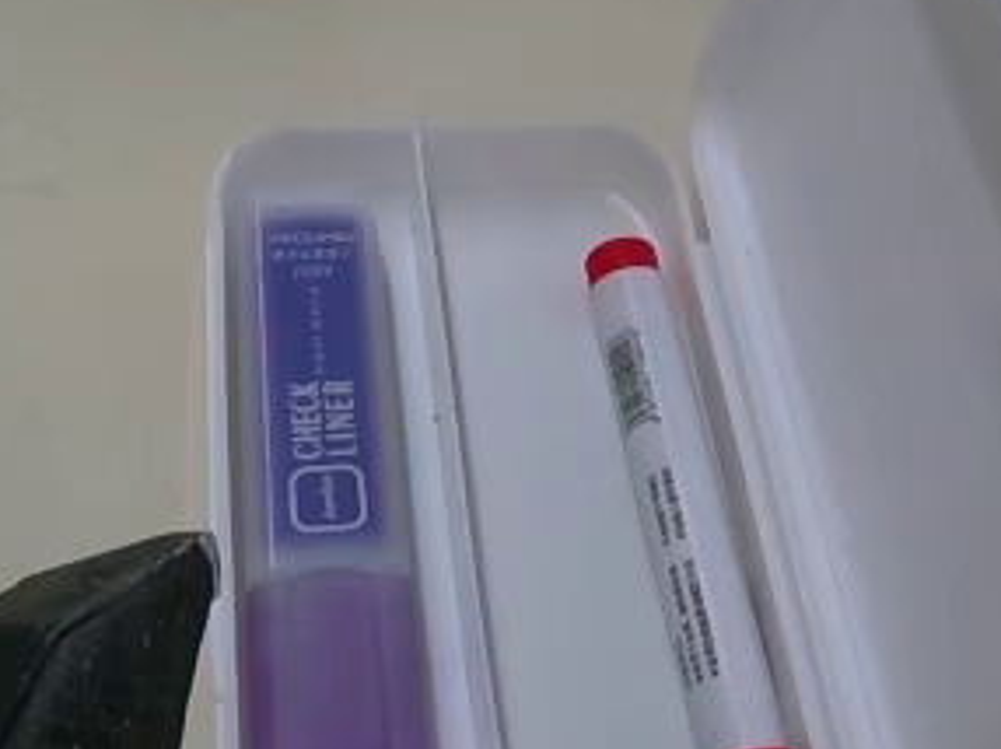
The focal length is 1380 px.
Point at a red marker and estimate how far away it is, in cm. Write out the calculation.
Pixel: (659, 407)
Edge pixels: (666, 621), (747, 600)
Apparent size = √((747 - 666)² + (621 - 600)²) = 84 px
True size ≈ 1.4 cm
Depth = focal length · true size / apparent size = 1380 · 1.4 / 84 = 23.0 cm
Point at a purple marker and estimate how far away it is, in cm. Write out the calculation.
Pixel: (334, 607)
Edge pixels: (250, 522), (407, 510)
Apparent size = √((407 - 250)² + (522 - 510)²) = 157 px
True size ≈ 2.4 cm
Depth = focal length · true size / apparent size = 1380 · 2.4 / 157 = 21.1 cm
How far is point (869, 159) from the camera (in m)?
0.215
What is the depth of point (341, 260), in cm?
23.7
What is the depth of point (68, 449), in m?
0.240
